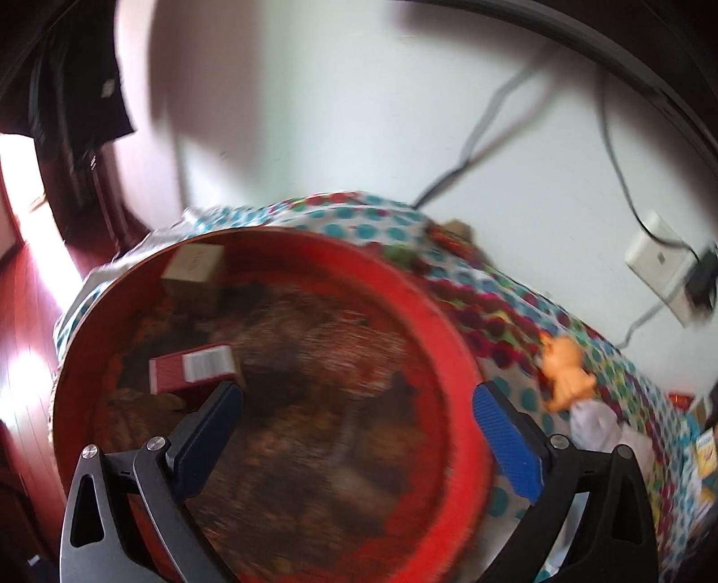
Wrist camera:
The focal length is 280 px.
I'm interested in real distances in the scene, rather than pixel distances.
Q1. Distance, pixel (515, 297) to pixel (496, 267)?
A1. 5.9 cm.

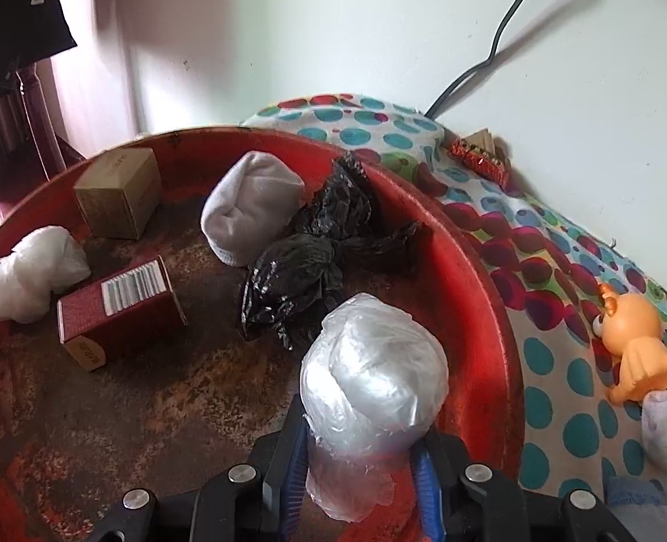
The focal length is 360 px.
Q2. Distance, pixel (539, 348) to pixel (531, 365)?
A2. 1.6 cm.

